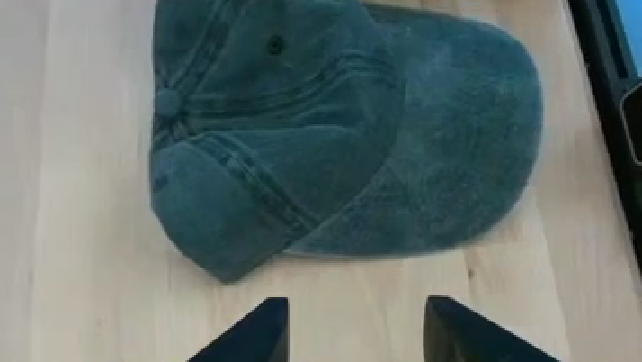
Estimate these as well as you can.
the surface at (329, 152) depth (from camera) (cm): 28.1
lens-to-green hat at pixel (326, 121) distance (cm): 29.3
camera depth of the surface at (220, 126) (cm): 32.8
